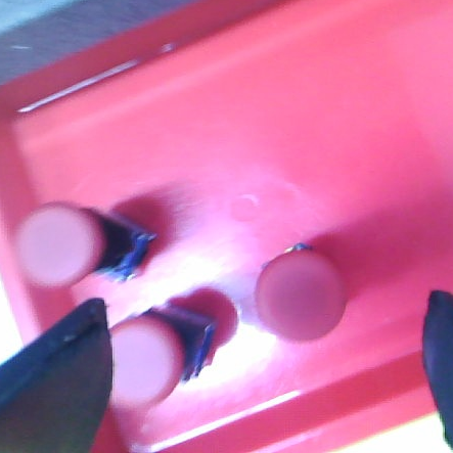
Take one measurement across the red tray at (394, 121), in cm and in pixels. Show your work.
Actual size ≈ 23.4 cm
Edges: (243, 21), (390, 425)
Apparent size = √((390 − 243)² + (425 − 21)²) = 430 px
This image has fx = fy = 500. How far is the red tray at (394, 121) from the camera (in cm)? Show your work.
Depth = focal length × actual size ÷ apparent size = 500 × 23.4 ÷ 430 = 27.2 cm
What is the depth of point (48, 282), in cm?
22.3
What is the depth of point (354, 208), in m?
0.290
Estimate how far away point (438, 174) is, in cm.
28.8
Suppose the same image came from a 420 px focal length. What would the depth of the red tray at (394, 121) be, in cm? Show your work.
Depth = focal length × actual size ÷ apparent size = 420 × 23.4 ÷ 430 = 22.9 cm
